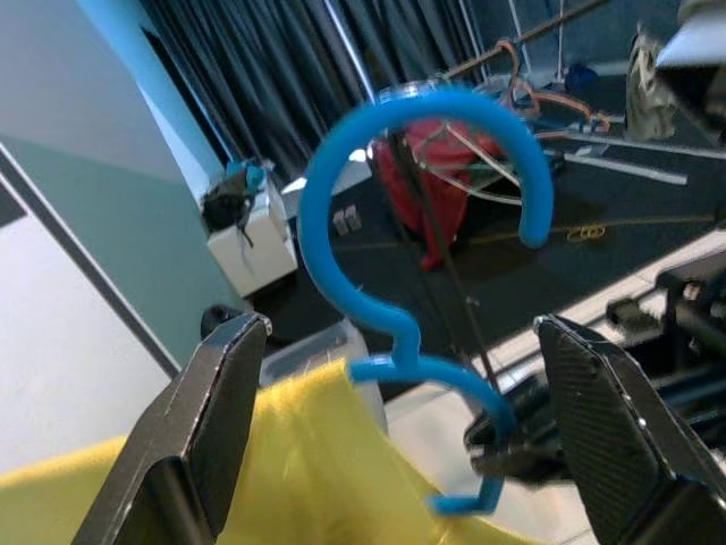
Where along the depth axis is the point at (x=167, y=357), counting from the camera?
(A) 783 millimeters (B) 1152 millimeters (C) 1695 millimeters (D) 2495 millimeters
(B)
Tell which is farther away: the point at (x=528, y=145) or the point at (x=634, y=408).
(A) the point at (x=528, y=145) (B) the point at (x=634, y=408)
(A)
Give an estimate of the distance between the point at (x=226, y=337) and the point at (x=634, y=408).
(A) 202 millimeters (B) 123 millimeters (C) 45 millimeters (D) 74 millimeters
(D)
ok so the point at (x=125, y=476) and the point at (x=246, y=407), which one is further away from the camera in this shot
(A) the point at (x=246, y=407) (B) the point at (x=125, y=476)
(A)
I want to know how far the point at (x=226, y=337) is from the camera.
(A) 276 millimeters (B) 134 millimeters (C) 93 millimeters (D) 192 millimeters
(C)
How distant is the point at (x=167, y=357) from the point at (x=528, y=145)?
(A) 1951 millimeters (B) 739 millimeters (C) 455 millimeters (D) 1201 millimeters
(D)
